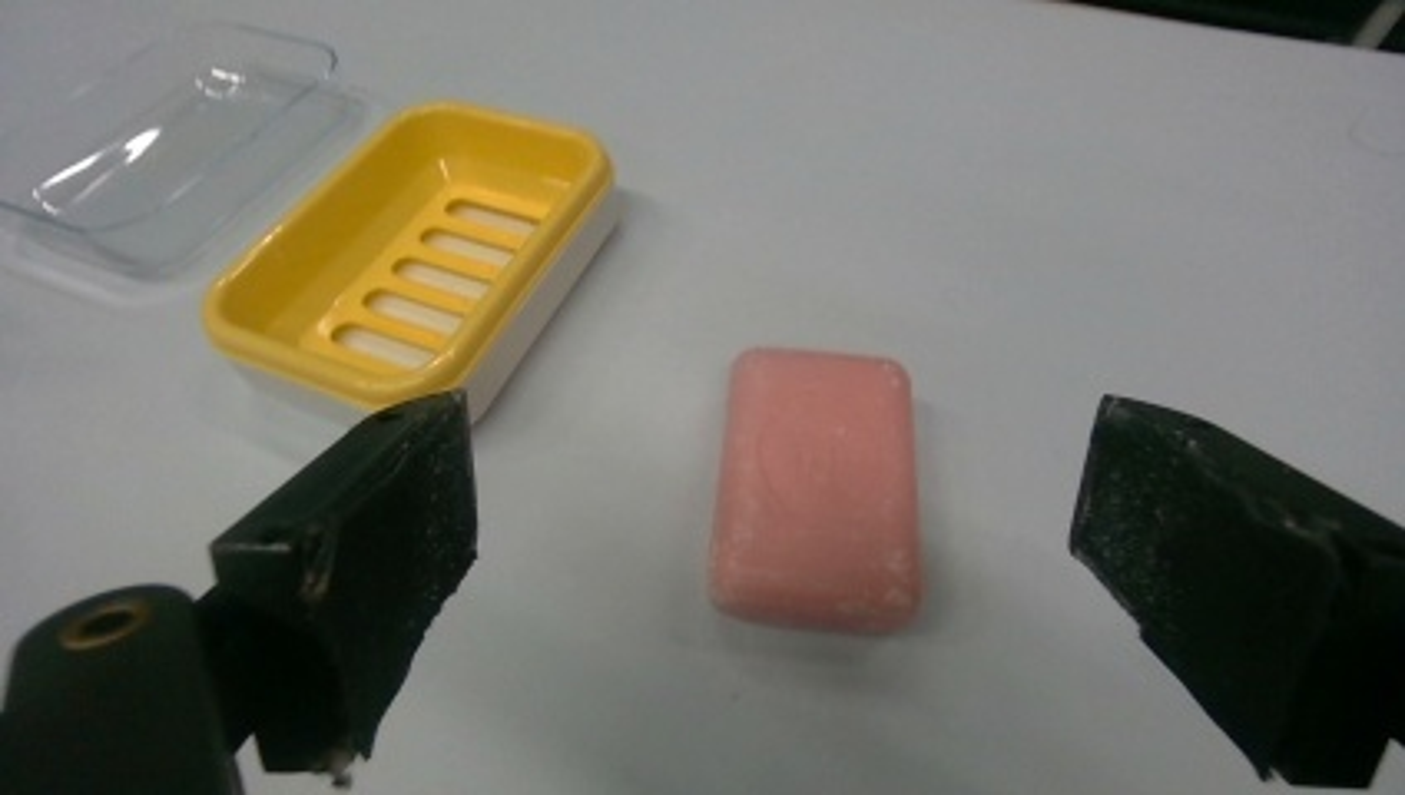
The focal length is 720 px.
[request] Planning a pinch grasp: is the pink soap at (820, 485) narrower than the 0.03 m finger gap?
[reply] No
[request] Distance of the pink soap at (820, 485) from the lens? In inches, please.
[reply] Roughly 7.3 in.
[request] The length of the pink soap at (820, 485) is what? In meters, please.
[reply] close to 0.077 m
